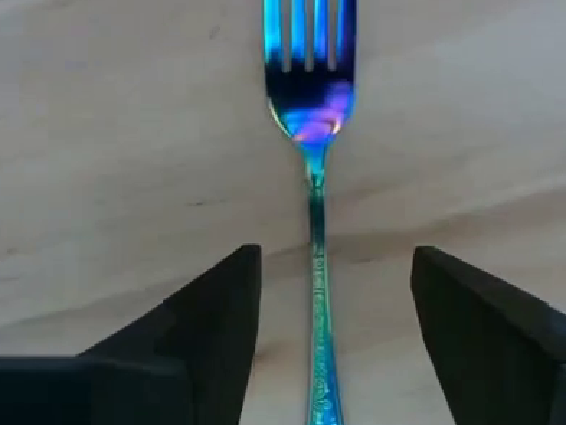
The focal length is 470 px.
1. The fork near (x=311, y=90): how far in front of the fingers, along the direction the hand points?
Roughly 1.4 in
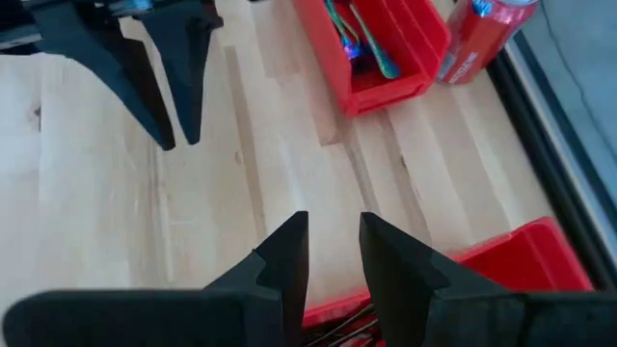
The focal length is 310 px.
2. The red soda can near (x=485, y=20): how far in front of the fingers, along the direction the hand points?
Roughly 8.7 in
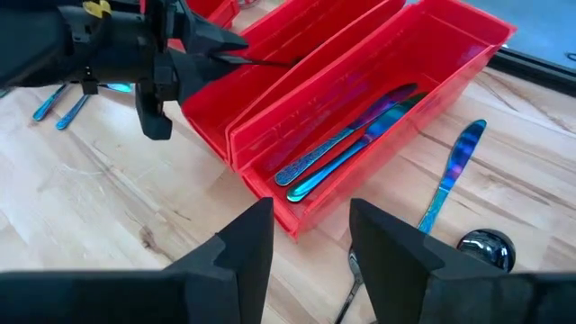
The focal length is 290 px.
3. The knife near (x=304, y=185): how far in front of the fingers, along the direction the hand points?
Roughly 8.2 in
